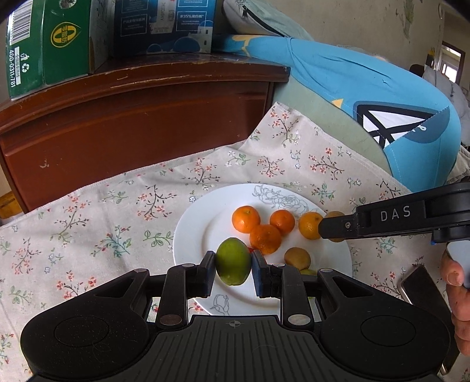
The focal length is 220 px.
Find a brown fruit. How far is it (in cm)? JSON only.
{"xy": [297, 258], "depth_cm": 21.0}
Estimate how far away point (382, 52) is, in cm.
92.7
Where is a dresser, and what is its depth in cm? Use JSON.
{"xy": [132, 117], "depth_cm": 25.2}
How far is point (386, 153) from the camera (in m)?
0.232
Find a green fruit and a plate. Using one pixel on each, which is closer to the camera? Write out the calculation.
Green fruit: at (233, 261), depth ≈ 14.0 cm
Plate: at (206, 229), depth ≈ 24.9 cm
Depths: 14.0 < 24.9
Closer to the camera: green fruit
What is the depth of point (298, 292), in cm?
7.8
